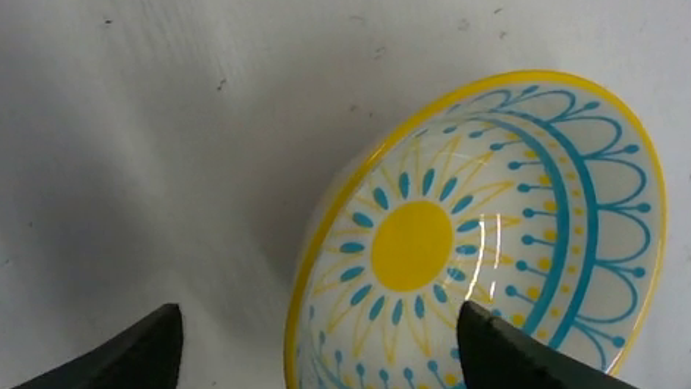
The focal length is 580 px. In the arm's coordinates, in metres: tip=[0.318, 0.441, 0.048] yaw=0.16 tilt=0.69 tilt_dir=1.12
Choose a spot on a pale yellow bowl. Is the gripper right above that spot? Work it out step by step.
Pale yellow bowl: at (476, 288)
Where the gripper would land: (276, 259)
Error right in the image ~ 0.066 m
Error up in the image ~ -0.017 m
Image right, in the arm's axes = (cos(yaw), sin(yaw)) = (cos(0.16), sin(0.16)) = (0.987, 0.159)
Image up, in the arm's axes = (-sin(yaw), cos(yaw)) = (-0.159, 0.987)
Move = error right * image right + error up * image up = 0.066 * (0.987, 0.159) + (-0.017) * (-0.159, 0.987) = (0.068, -0.006) m
Goal = tip + move = (0.318, 0.441) + (0.068, -0.006) = (0.386, 0.435) m
Length of the move = sqrt(0.068**2 + (-0.006)**2) = 0.068 m
Lined up (within 0.02 m)? 0.068 >= 0.02, so no
